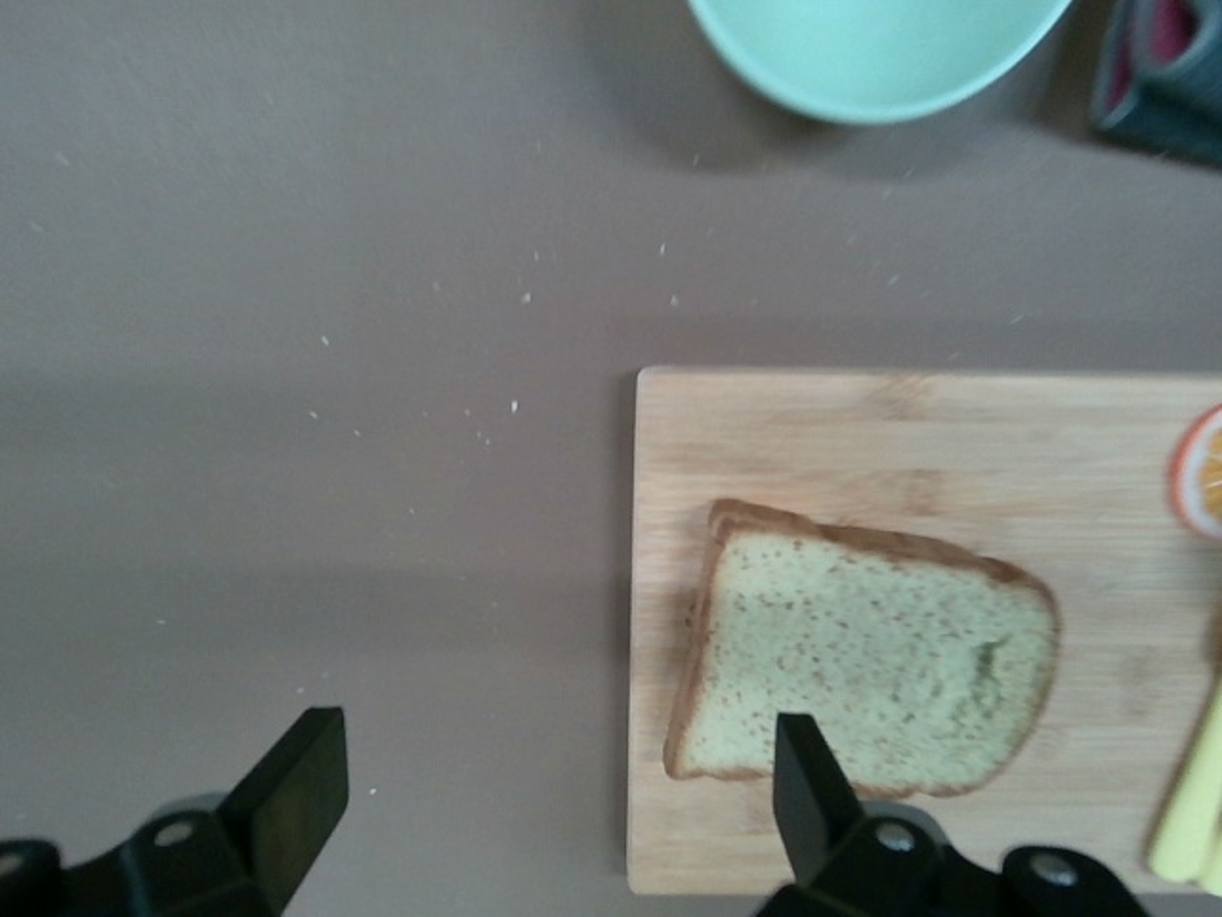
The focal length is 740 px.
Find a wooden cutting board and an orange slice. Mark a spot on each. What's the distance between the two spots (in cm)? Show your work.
Wooden cutting board: pixel (1037, 472), depth ≈ 27.9 cm
Orange slice: pixel (1190, 459), depth ≈ 27.5 cm
Difference across the image ≈ 5.5 cm
Depth difference = 27.9 - 27.5 = 0.4 cm
Total distance = √(difference across the image² + depth difference²) = √(5.5² + 0.4²) = 5.5 cm
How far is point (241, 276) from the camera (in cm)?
27.0
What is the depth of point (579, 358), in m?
0.280
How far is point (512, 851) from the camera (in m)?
0.342
